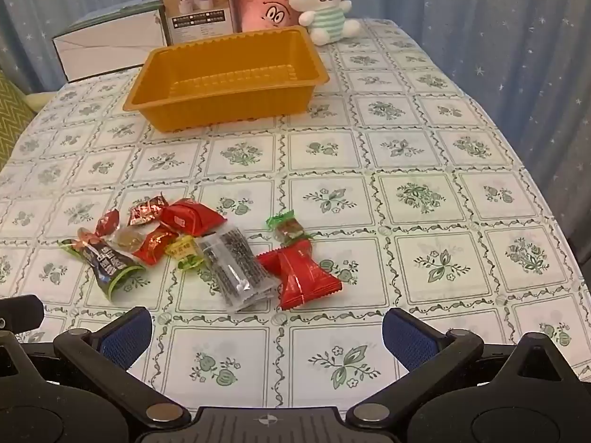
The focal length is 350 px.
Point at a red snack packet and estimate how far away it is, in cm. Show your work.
Pixel: (191, 217)
Endpoints: (165, 207), (214, 227)
Size in the image = sqrt((214 - 165)^2 + (227 - 207)^2) = 53 px
Actual size ≈ 5.3 cm
Depth = focal length * actual size / size in the image = 350 * 5.3 / 53 = 35.0 cm
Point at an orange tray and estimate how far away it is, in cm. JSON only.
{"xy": [251, 75], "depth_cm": 56.3}
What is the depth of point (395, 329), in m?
0.114
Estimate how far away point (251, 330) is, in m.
0.282
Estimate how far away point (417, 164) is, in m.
0.390
